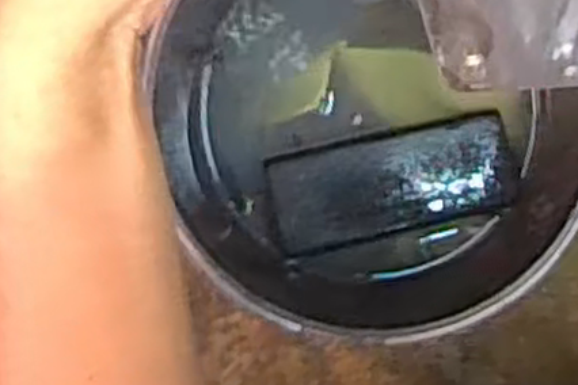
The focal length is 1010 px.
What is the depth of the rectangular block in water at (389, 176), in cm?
58.9
